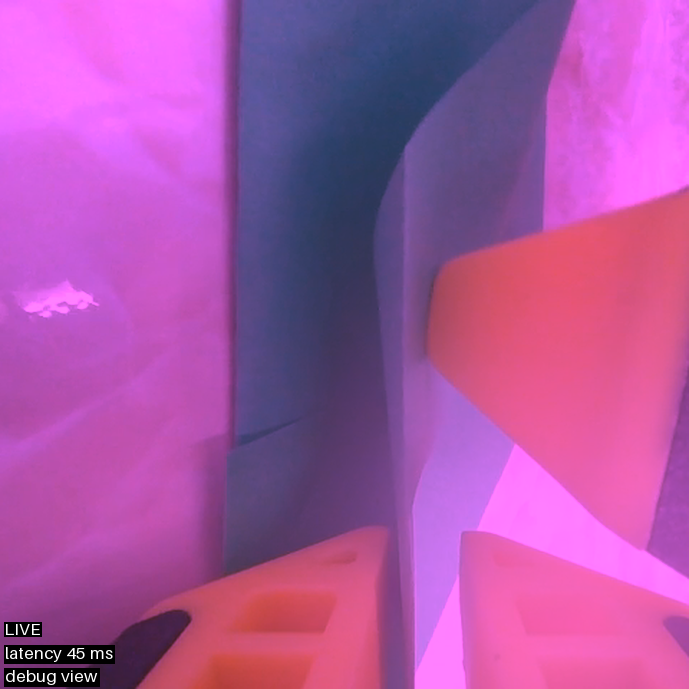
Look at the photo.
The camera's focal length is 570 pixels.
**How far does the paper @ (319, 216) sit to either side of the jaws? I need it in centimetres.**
left 1.7 centimeters

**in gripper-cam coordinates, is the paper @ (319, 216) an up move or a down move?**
up

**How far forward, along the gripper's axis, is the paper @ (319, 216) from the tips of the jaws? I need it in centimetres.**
about 1.7 centimeters

